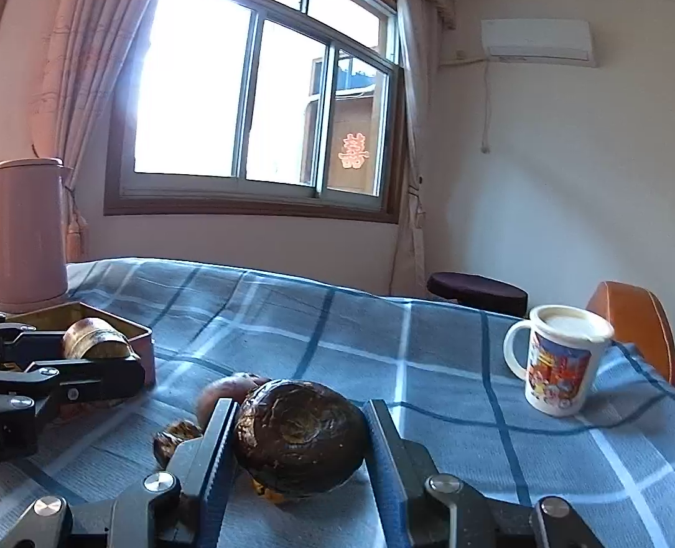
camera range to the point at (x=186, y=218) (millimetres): 1382
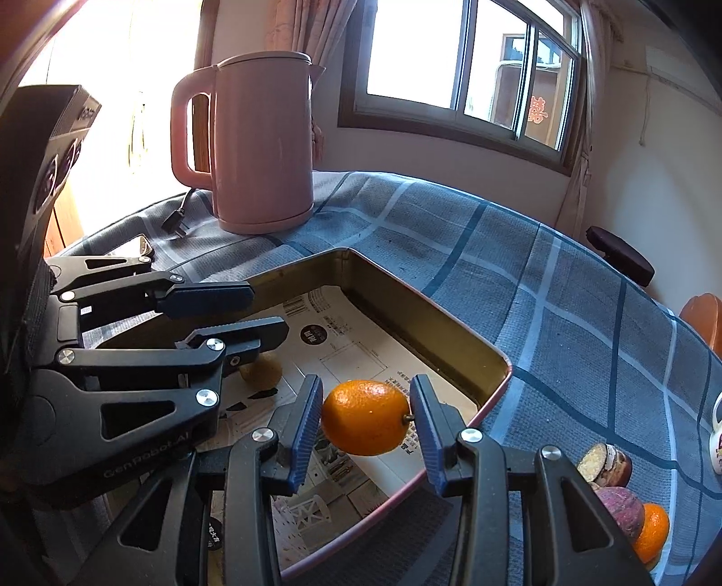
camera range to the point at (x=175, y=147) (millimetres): 237
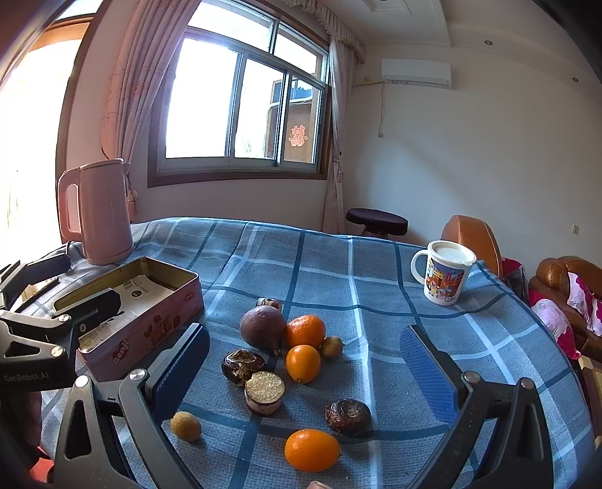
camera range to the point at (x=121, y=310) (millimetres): 255
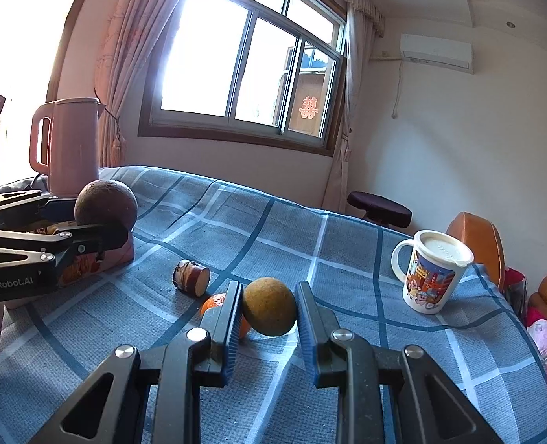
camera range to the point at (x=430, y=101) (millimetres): 1762
